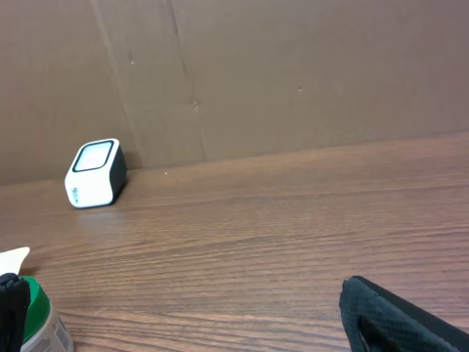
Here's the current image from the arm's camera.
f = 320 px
Query: How much do the fingers need to go left or right to get in line with the barcode near <62, 335>? Answer in cm. A rough figure will do.
Result: left: 12 cm
Query: With 5.5 cm more along my pointing direction, would I still be short of the barcode near <62, 335>?
Result: yes
Query: Gripper needs to go left or right to reach the green lid?
Result: left
Query: Project the fingertip-to-green lid vector onto the approach axis: how long is it? Answer in cm. A rough figure will do.
Result: 12 cm
